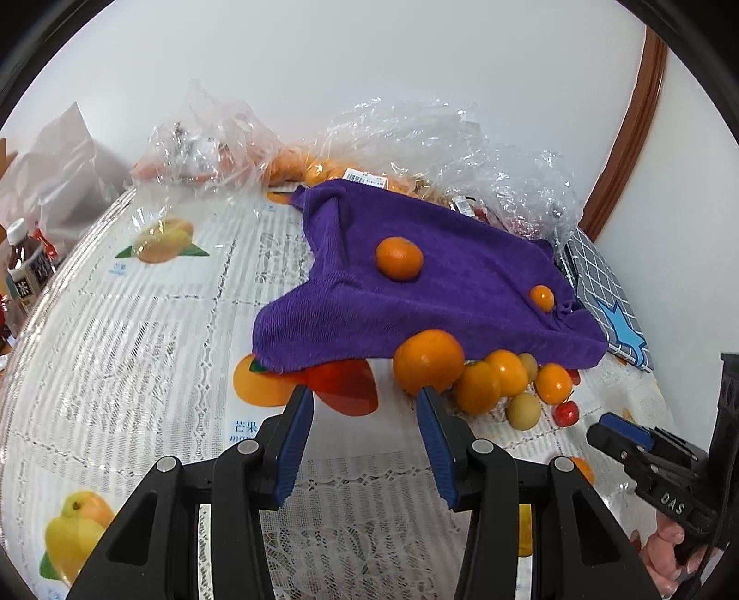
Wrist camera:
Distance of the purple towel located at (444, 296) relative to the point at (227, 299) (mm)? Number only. 182
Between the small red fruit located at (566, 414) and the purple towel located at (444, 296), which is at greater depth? purple towel
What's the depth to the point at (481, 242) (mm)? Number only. 364
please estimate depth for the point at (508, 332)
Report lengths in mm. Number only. 196
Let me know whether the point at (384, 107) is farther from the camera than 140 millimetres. yep
